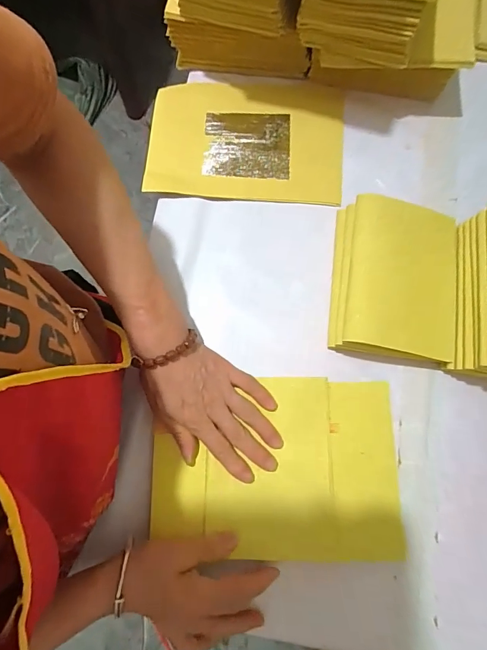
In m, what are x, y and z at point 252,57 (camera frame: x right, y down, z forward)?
(0.010, -0.320, 0.463)

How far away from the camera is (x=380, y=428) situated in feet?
1.205

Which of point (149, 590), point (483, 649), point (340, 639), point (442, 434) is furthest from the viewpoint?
point (483, 649)

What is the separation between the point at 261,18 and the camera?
40.7cm

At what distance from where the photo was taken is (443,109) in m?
0.474

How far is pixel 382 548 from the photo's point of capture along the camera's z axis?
338 millimetres

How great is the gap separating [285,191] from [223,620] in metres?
0.434

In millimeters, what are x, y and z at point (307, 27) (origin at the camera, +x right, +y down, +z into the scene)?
(66, -310, 402)

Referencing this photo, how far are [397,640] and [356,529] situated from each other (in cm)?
10.3

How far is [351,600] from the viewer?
1.153 ft

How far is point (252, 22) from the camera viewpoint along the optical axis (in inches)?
16.36

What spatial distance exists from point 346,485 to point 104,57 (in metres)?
1.844

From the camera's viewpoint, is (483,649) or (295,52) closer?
(295,52)

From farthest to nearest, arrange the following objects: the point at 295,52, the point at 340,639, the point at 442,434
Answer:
the point at 295,52 > the point at 442,434 > the point at 340,639

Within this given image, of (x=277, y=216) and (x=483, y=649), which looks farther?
(x=483, y=649)

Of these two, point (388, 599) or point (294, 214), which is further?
point (294, 214)

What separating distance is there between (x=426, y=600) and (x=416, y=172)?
0.448 metres

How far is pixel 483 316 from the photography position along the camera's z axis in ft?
1.238

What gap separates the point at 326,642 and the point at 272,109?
568 millimetres

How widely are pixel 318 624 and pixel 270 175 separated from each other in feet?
1.504

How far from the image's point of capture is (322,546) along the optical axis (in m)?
0.339

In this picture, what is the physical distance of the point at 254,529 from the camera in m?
0.346

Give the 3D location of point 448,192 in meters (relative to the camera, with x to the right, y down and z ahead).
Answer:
(0.241, -0.155, 0.455)
